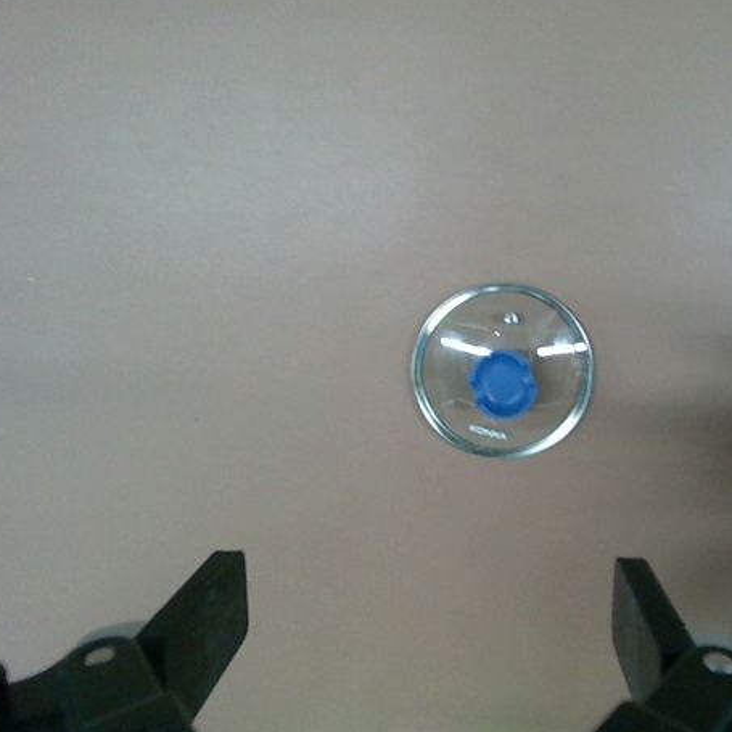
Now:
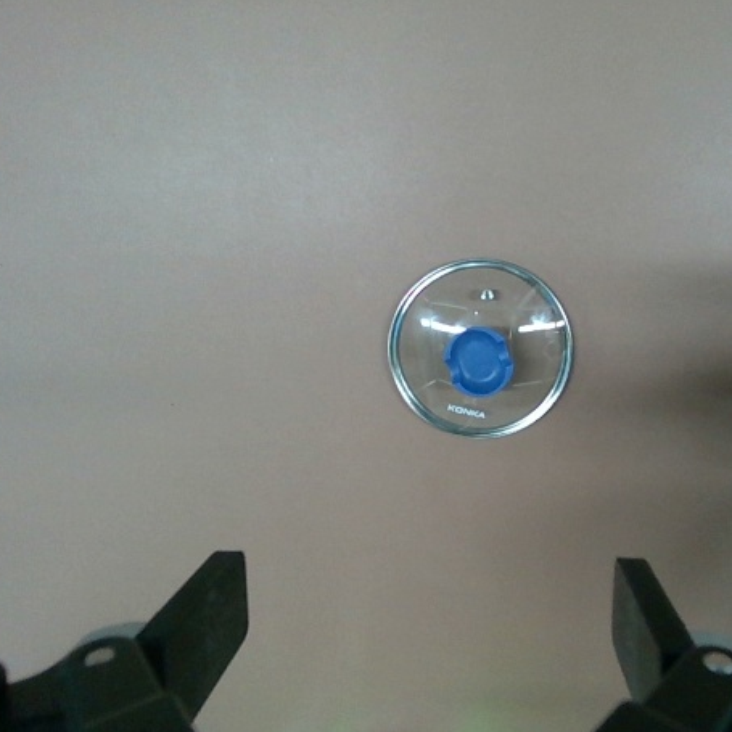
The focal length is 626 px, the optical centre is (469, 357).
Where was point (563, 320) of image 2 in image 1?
[585, 344]
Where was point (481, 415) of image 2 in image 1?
[502, 436]
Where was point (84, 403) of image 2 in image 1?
[110, 415]
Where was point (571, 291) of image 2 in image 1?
[593, 316]
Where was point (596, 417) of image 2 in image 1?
[614, 440]
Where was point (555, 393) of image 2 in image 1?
[576, 415]
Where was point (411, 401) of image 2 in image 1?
[432, 420]
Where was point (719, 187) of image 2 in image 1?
out of view
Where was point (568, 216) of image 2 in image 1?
[592, 243]
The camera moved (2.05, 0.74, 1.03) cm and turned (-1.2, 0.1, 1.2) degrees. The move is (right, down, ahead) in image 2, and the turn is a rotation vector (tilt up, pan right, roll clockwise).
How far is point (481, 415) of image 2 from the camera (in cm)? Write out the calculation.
Same point in image 1: (502, 436)
Lens distortion: small
With the camera's turn undone = (502, 436) rotated by (1.2, -0.1, -1.2) degrees = (502, 422)
Shift in x = 502 − 481 = 21 px
Pixels from centre = 502 − 469 = 33 px
Depth = (focal length × move right − pixels from centre × move ahead) ÷ shift = (626 × 2.05 − 33 × 1.03) ÷ 21 = (1283.3 − 33.99) ÷ 21 = 1249.31 ÷ 21 = 59.5 cm
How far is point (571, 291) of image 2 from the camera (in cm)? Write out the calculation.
Same point in image 1: (593, 316)
Lens distortion: small
With the camera's turn undone = (593, 316) rotated by (1.2, -0.1, -1.2) degrees = (591, 300)
Shift in x = 591 − 571 = 20 px
Pixels from centre = 591 − 469 = 122 px
Depth = (focal length × move right − pixels from centre × move ahead) ÷ shift = (626 × 2.05 − 122 × 1.03) ÷ 20 = (1283.3 − 125.66) ÷ 20 = 1157.64 ÷ 20 = 57.9 cm
